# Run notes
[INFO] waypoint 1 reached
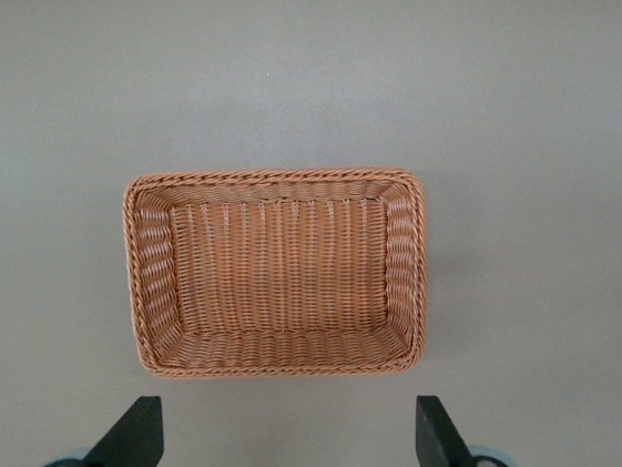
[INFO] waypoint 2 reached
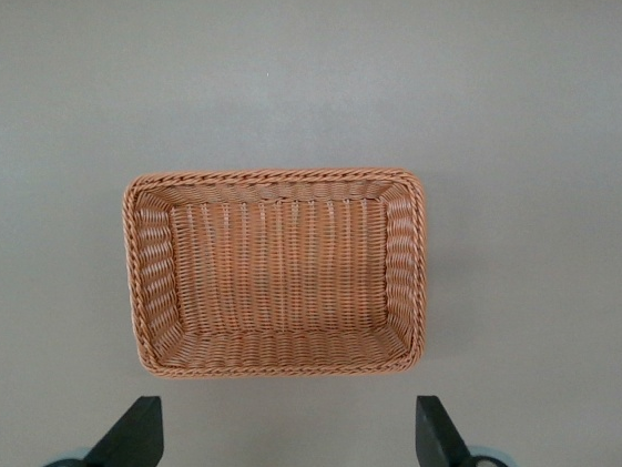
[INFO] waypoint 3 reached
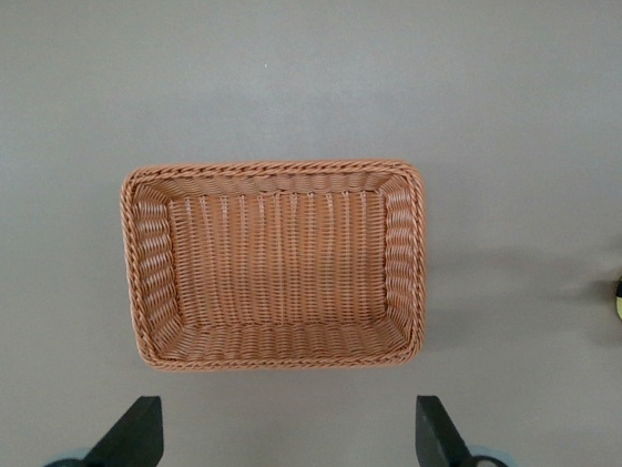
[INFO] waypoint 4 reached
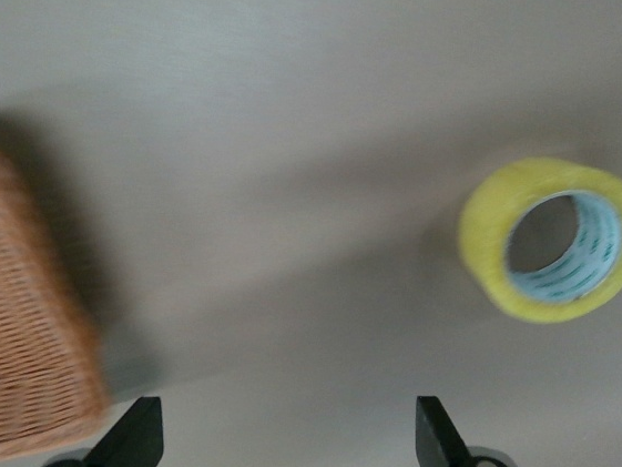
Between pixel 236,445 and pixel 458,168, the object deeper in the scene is pixel 236,445.
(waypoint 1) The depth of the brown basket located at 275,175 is 481 mm.
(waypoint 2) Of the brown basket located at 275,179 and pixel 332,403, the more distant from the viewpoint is pixel 332,403.
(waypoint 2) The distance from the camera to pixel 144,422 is 135 mm.
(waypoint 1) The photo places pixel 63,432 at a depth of 577 mm.
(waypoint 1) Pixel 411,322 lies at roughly 505 mm from the camera.
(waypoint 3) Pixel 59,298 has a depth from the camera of 555 mm.
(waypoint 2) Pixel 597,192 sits 538 mm from the camera.
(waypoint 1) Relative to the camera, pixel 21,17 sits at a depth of 513 mm.
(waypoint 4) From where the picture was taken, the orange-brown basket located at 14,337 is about 341 mm away.
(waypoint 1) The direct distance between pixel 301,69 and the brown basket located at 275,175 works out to 141 mm.
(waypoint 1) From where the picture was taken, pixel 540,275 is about 551 mm away.
